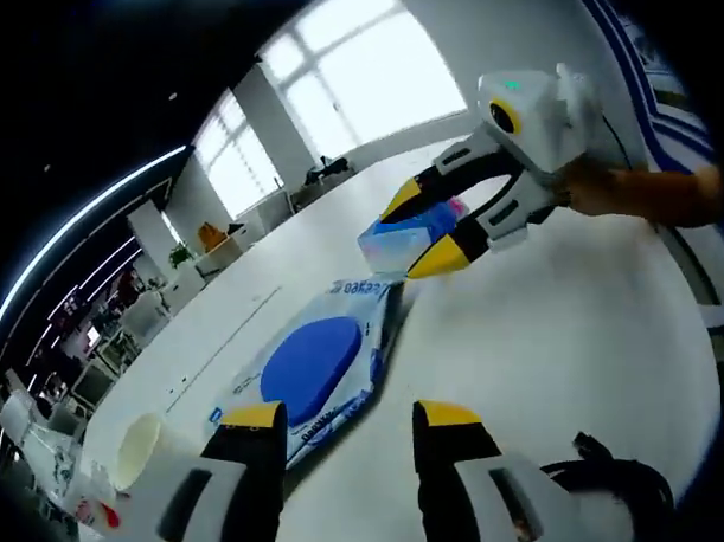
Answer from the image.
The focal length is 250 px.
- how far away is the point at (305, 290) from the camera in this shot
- I'd estimate 37.5cm.
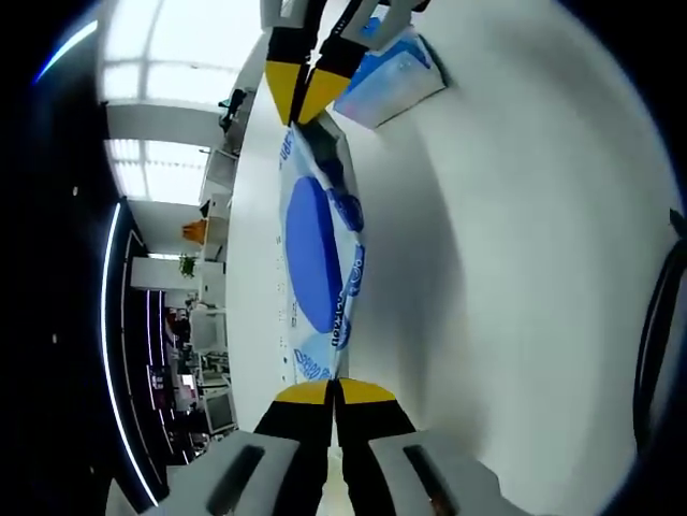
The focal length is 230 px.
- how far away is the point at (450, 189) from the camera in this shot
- I'd estimate 14.2cm.
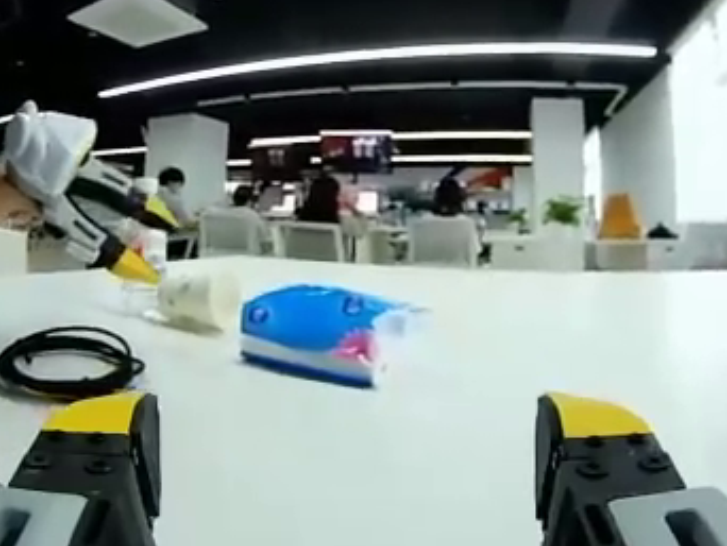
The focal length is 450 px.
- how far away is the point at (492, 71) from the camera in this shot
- I'd estimate 502.5cm.
